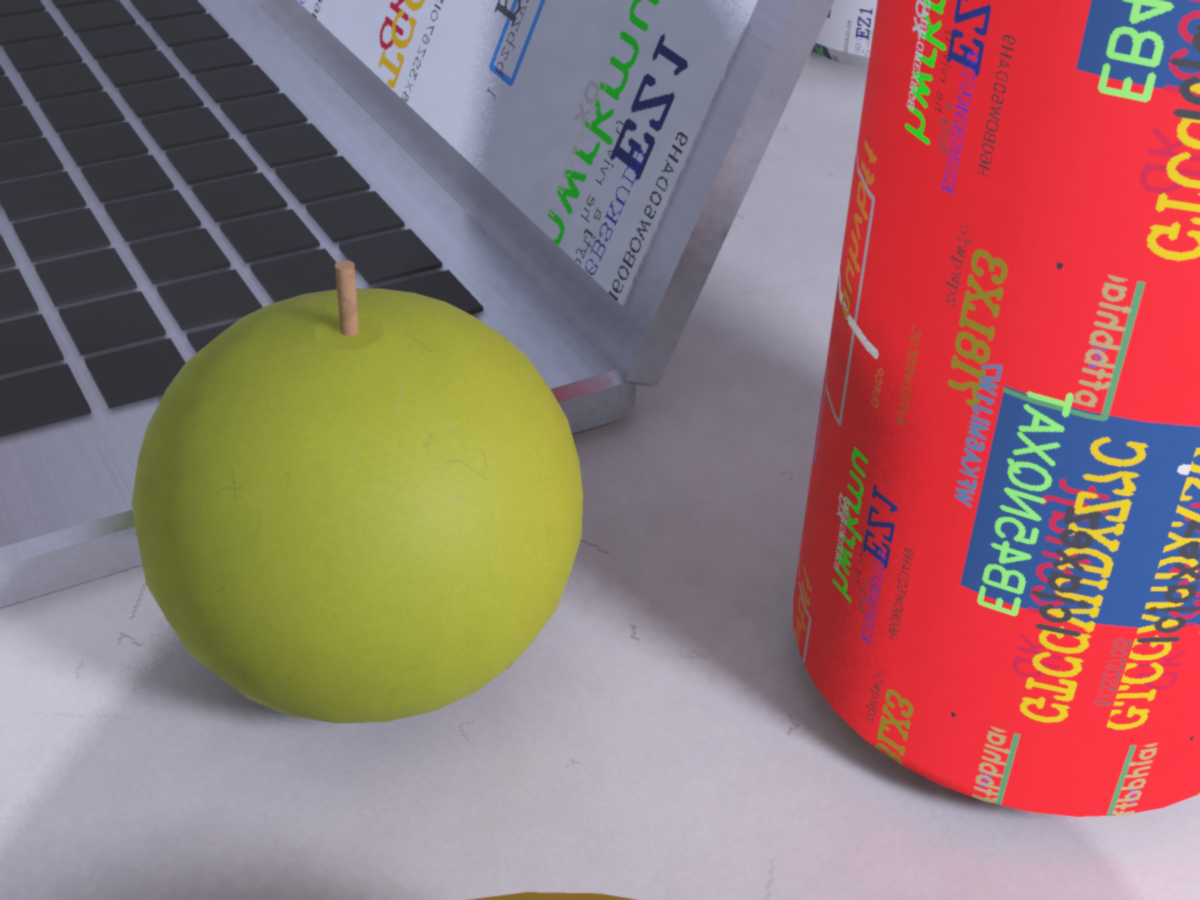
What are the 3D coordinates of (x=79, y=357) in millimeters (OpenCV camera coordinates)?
(-96, -17, 287)

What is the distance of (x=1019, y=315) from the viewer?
17.6 cm

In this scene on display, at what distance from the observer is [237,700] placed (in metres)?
0.236

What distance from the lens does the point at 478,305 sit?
0.304 m

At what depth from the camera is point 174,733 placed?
0.756 ft

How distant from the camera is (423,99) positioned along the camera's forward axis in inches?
13.92

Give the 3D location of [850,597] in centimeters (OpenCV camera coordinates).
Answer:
(3.5, 2.1, 21.8)

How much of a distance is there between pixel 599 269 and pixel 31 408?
106 mm

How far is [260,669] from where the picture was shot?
0.206 m

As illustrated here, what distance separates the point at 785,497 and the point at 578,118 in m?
0.087

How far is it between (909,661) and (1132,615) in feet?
0.103

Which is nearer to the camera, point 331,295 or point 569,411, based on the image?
point 331,295

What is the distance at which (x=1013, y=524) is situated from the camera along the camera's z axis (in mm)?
190

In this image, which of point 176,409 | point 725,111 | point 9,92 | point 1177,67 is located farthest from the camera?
point 9,92

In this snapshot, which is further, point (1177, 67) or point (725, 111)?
point (725, 111)

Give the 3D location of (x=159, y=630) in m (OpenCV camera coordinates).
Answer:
(-0.070, 0.029, 0.248)

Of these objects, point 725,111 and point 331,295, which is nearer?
point 331,295

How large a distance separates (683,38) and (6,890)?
179mm

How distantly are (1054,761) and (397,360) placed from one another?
0.103 metres

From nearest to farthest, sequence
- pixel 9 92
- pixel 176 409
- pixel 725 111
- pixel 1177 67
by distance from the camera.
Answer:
pixel 1177 67
pixel 176 409
pixel 725 111
pixel 9 92

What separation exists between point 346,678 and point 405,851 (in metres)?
0.028

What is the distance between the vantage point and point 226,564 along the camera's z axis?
200 millimetres

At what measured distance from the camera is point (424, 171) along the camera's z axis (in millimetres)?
352
